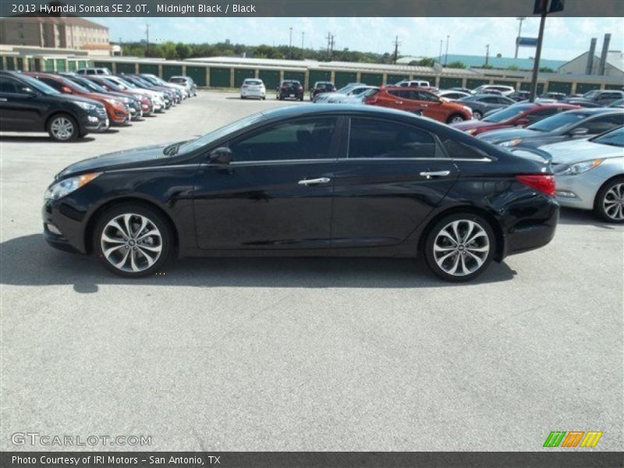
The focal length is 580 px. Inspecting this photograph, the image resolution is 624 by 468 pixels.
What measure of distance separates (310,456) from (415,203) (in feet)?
9.76

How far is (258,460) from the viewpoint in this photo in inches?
115

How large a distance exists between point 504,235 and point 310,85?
6409 centimetres

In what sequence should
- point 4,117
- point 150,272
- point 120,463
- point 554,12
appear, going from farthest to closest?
point 554,12 > point 4,117 > point 150,272 > point 120,463

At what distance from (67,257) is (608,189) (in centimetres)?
708

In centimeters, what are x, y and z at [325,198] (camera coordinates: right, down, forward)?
(12, -32, 530)

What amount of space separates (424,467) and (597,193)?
6.59m

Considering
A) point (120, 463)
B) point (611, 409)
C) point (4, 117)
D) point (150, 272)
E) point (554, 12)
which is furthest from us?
point (554, 12)

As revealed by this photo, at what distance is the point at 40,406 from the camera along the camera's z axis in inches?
130

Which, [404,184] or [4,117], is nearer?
[404,184]

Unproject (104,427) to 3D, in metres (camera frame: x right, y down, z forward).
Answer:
(-1.12, 1.05, 3.14)

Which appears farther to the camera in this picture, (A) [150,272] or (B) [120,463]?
(A) [150,272]

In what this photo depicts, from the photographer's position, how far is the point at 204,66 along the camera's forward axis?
217 ft

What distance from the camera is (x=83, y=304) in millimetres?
4754

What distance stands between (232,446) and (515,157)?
13.2 feet

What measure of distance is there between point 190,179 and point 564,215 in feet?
19.7

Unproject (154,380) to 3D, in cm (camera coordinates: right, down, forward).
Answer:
(-98, 91, 362)

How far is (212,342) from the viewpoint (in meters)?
4.16

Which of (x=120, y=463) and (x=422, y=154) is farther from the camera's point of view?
(x=422, y=154)

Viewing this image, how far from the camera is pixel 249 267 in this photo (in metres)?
5.78

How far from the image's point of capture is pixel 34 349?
3961 mm

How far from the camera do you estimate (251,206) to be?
5.27 meters

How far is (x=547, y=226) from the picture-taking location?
5660 millimetres
